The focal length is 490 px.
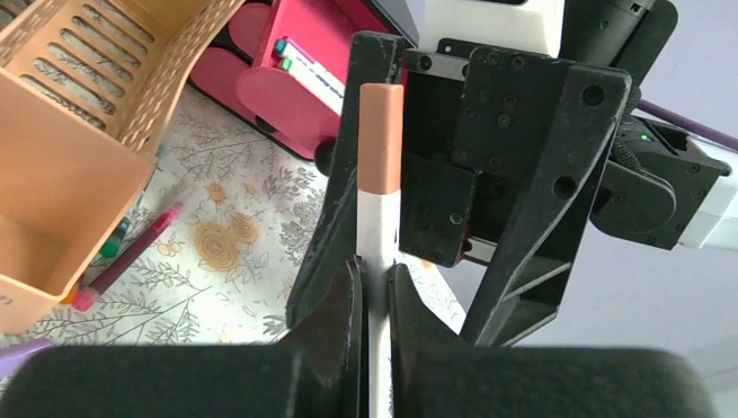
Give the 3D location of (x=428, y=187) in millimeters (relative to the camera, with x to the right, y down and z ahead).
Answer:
(27, -10, 217)

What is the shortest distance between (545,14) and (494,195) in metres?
0.078

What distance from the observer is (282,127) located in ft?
1.203

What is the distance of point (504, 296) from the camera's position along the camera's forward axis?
16.3cm

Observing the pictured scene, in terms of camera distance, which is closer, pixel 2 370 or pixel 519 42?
pixel 519 42

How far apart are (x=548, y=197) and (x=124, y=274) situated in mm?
265

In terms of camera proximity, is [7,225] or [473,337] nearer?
[473,337]

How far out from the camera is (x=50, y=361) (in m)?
0.035

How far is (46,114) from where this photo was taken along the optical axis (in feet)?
0.744

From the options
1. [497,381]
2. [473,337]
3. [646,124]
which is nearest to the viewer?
[497,381]

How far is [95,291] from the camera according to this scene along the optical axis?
28.1 centimetres

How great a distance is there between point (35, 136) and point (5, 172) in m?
0.033

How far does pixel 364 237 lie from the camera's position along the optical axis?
0.135m

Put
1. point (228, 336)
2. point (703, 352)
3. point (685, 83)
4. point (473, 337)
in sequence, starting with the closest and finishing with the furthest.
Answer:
point (473, 337) < point (228, 336) < point (703, 352) < point (685, 83)

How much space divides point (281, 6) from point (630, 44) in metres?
0.239

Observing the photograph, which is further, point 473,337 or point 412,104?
point 412,104

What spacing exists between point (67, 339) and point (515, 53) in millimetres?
266

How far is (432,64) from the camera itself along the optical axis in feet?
0.670

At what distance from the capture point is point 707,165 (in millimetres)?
254

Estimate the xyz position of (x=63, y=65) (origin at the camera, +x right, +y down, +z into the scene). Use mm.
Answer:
(-222, -104, 356)

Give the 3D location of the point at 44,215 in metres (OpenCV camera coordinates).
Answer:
(-0.178, 0.004, 0.270)

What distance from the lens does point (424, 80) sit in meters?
0.210

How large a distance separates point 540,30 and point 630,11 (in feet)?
0.234
